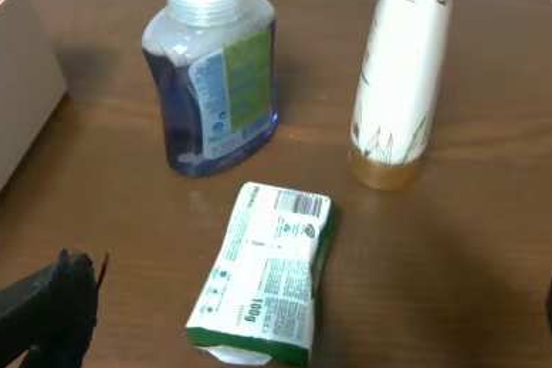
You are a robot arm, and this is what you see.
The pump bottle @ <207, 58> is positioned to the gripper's left.
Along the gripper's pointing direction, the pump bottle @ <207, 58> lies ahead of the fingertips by 0.163 metres.
